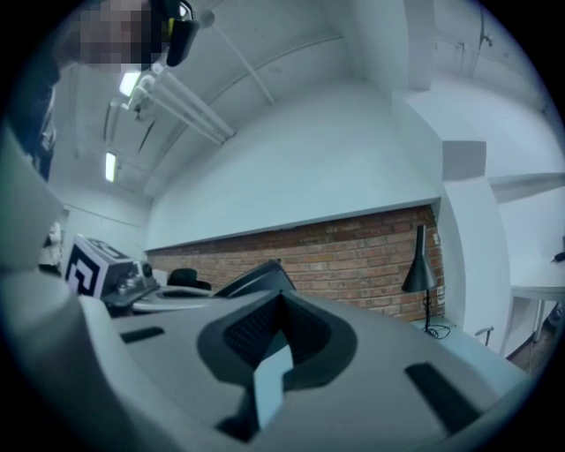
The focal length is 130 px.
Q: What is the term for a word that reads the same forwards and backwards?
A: A palindrome.
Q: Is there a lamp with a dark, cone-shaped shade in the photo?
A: Yes, a lamp with a dark, cone-shaped shade is visible.
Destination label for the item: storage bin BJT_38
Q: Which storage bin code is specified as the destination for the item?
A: The specified storage bin code is BJT_38.
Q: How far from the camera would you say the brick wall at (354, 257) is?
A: 71.0 cm.
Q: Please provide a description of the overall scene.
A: The photo shows an indoor room through a wide fisheye lens, with part of a grey gripper in the foreground. Behind it are a red brick section beneath a pale wall, a dark lamp on the right, and assorted objects on the left. Pipes and bright lights run along the ceiling above.
